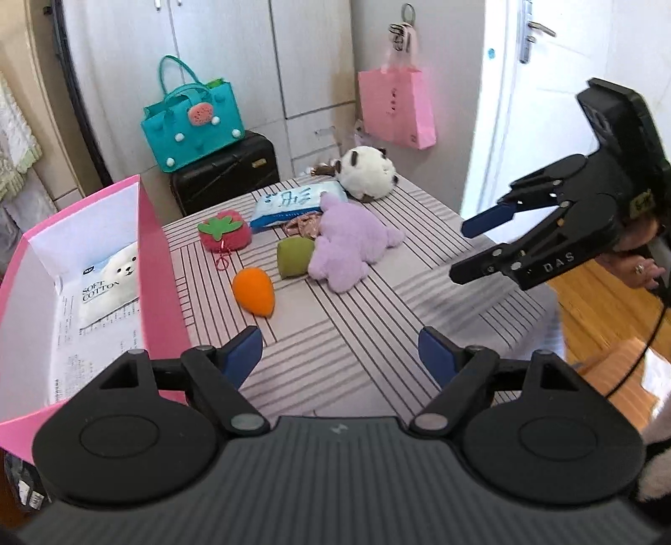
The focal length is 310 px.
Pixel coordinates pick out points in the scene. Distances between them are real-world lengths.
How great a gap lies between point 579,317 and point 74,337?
1416 mm

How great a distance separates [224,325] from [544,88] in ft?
3.663

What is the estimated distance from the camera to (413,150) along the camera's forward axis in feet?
3.416

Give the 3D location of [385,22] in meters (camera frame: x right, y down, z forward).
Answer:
(0.168, -0.832, 0.859)

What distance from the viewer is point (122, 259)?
0.325m

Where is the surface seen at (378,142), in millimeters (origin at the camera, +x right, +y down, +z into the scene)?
(162, -461, 1179)

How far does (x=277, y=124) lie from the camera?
1102 millimetres

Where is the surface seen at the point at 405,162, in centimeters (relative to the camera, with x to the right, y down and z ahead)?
(25.4, -35.9, 111.4)

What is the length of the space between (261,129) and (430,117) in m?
0.610

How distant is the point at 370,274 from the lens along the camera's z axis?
12.64 inches

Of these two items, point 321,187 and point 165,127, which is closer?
point 321,187

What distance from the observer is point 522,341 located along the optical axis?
248mm

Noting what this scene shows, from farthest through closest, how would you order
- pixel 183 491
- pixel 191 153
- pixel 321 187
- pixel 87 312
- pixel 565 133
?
pixel 565 133, pixel 191 153, pixel 321 187, pixel 87 312, pixel 183 491

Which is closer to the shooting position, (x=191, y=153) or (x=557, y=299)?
(x=557, y=299)

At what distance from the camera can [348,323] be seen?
0.911 ft

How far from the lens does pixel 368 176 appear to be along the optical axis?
381mm

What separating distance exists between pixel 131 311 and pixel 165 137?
651 mm

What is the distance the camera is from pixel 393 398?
223mm

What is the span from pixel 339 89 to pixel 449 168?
0.575 meters

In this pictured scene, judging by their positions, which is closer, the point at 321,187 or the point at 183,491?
the point at 183,491

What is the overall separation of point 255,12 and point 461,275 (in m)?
1.071

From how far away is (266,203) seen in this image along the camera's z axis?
0.391m

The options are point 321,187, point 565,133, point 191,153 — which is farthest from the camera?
point 565,133
